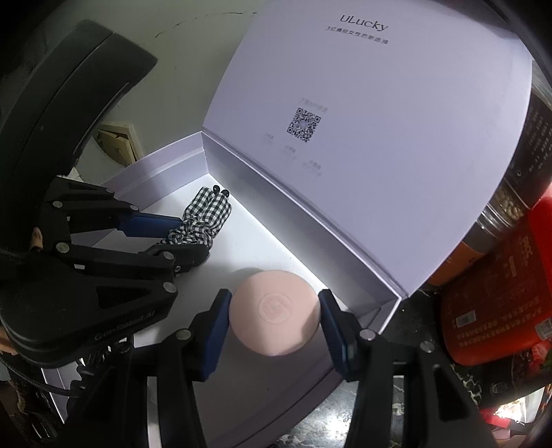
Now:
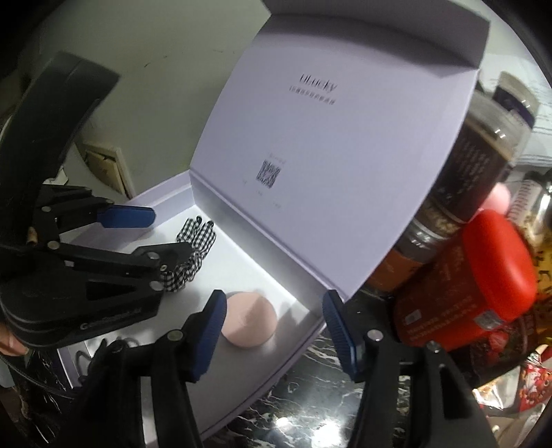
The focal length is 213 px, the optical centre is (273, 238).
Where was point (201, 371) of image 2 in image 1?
on the gripper
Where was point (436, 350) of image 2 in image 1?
on the gripper
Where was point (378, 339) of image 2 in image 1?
on the gripper
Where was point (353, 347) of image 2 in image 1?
on the gripper
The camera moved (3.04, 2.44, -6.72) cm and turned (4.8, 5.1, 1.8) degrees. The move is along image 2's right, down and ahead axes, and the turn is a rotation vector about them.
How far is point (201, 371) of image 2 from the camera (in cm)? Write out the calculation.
In image 1: it moves with the camera, so can't triangulate
Depth by eye ≈ 6.3 cm
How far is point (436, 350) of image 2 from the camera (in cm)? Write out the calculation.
In image 1: it moves with the camera, so can't triangulate
Depth by eye ≈ 5.4 cm
